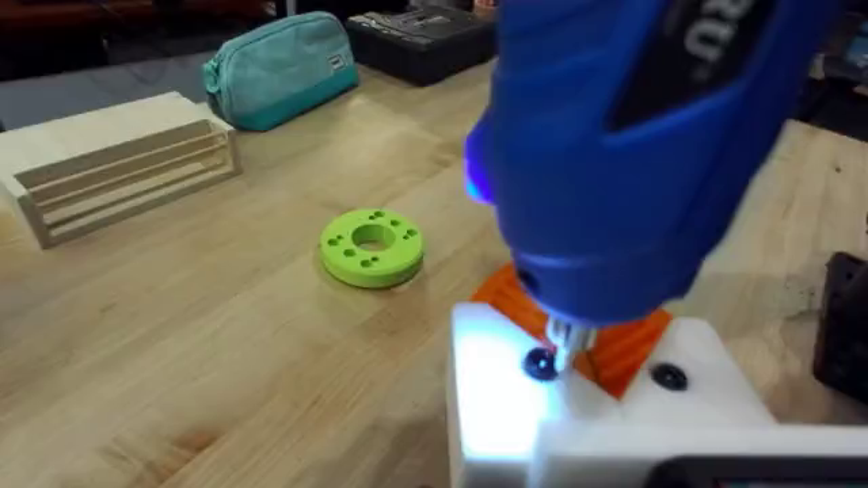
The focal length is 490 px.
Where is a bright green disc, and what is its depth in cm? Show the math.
Pixel: (372, 250)
Opposite edges: (320, 248), (422, 248)
Apparent size = 422 − 320 = 102 px
Real size ≈ 8.4 cm
Depth = focal length × real size / apparent size = 490 × 8.4 / 102 = 40.4 cm
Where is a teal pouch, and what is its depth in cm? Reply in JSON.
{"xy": [281, 68], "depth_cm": 59.2}
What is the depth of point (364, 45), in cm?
76.2
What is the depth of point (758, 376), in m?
0.38
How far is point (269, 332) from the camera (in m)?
0.36
